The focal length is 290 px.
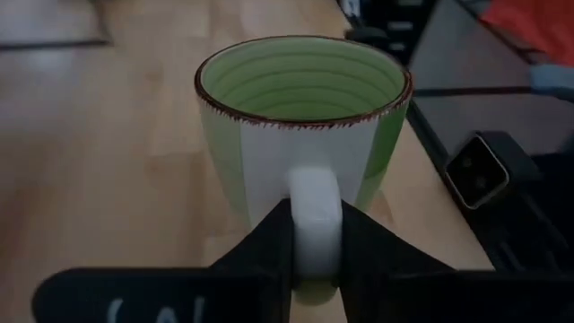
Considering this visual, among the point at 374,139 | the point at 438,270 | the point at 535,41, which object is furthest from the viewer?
the point at 535,41

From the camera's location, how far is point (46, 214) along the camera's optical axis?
0.639ft

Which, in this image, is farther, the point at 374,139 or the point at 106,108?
the point at 106,108

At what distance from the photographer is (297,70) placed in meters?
0.153

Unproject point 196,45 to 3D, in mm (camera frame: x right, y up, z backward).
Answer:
(-112, 144, -350)

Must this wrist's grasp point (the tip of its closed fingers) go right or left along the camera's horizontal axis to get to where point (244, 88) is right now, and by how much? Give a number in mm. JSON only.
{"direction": "left", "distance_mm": 33}

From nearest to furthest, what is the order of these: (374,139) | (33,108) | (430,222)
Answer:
1. (374,139)
2. (430,222)
3. (33,108)

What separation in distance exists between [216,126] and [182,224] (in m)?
0.122

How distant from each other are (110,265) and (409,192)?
0.221 metres

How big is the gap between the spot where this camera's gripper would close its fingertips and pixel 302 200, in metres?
0.023

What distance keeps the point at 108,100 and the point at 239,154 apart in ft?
0.775

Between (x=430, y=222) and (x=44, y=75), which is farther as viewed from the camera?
(x=44, y=75)

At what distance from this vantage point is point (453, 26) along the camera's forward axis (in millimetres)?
2118

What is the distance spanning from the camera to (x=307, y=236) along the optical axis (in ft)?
0.275

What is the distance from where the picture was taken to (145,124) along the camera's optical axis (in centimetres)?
25.8

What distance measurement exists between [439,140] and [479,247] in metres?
0.103

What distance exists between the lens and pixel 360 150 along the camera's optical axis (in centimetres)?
10.0

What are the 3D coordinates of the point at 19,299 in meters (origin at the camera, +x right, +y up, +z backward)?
(-0.152, -0.076, -0.162)

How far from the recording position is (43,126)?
0.245 m

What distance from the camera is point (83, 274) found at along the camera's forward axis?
3.5cm

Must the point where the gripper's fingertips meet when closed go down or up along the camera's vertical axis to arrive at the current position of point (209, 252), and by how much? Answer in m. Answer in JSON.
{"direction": "down", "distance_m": 0.039}

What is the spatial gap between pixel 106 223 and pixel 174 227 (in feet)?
0.149

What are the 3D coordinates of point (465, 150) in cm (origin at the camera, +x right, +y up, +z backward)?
(12.8, 1.0, -21.0)

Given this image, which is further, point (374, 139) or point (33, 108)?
point (33, 108)

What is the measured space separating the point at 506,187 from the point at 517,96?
1.872 meters

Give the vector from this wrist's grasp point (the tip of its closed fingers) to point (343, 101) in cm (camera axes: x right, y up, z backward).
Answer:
(1.9, 5.2, -4.5)

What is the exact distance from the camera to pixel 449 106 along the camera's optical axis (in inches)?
59.18
